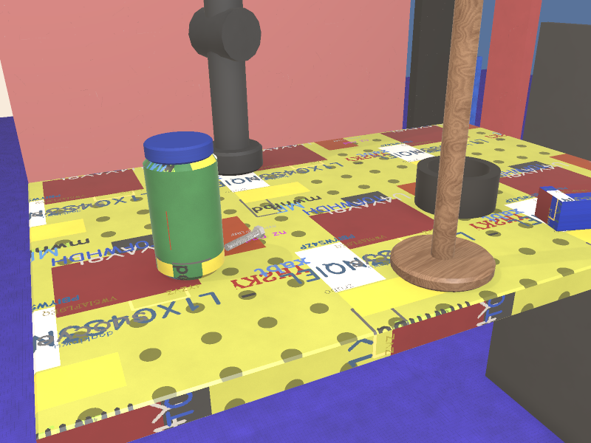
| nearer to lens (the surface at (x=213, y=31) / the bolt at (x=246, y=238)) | bolt at (x=246, y=238) |
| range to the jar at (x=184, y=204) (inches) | 19.0 |
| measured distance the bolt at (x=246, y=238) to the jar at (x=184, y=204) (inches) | 4.6 |
